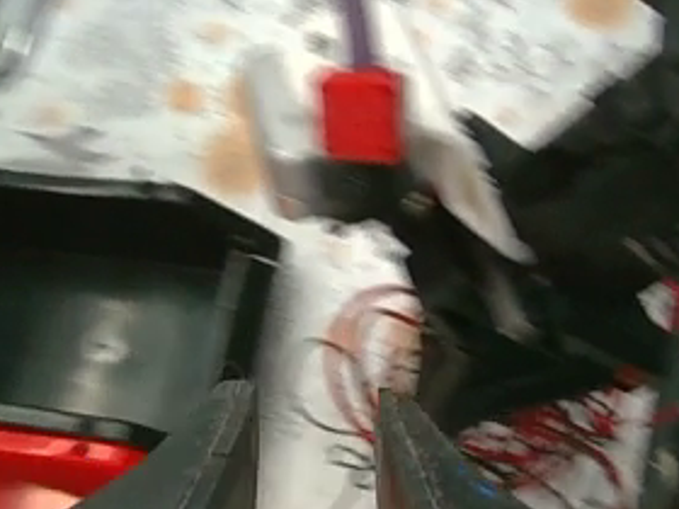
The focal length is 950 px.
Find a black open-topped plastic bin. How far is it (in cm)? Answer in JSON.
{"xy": [47, 304], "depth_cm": 50.6}
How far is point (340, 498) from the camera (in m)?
0.45
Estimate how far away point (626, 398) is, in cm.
45.0
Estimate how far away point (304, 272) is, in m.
0.49
